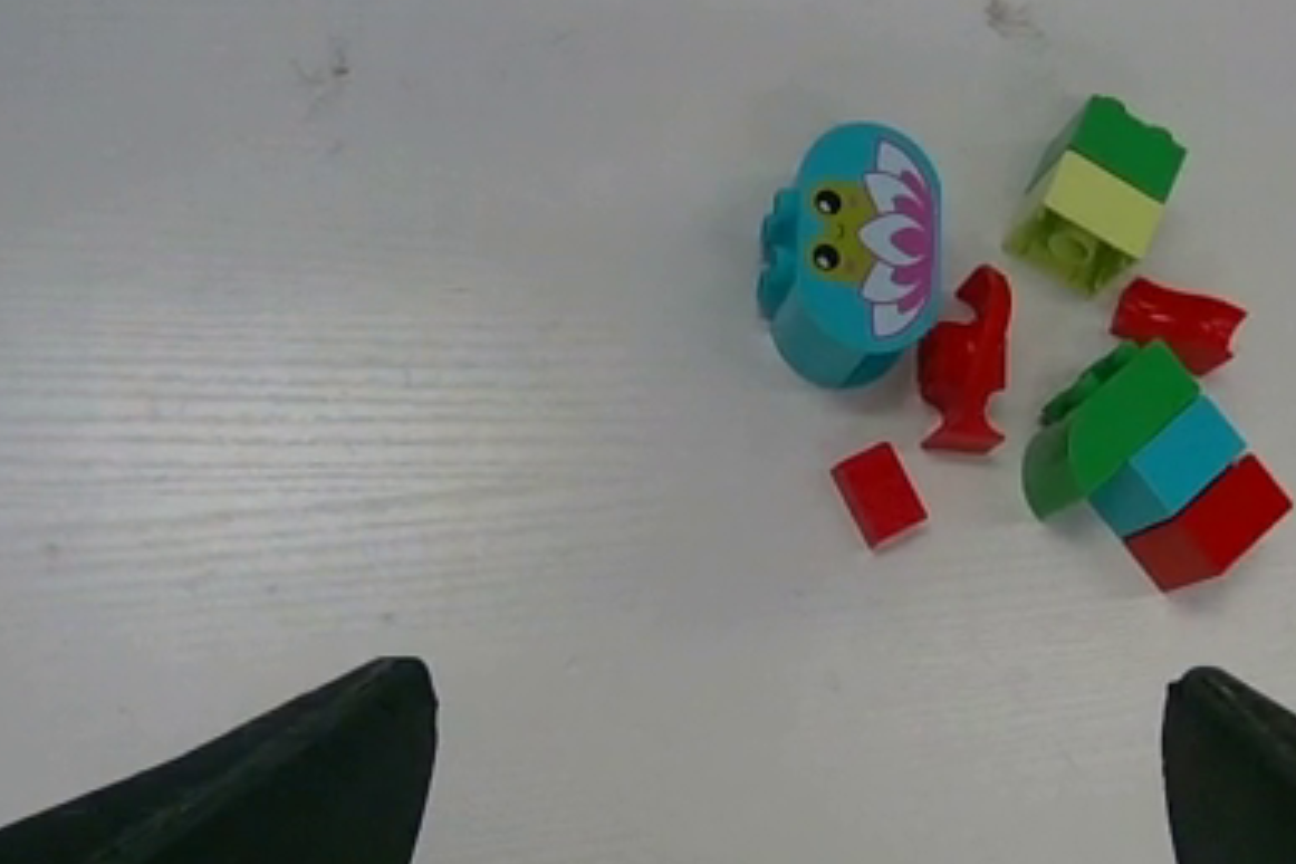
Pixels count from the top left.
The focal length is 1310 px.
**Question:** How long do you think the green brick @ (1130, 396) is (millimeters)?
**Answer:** 54 millimeters

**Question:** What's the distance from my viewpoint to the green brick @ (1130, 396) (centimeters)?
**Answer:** 34.3 centimeters

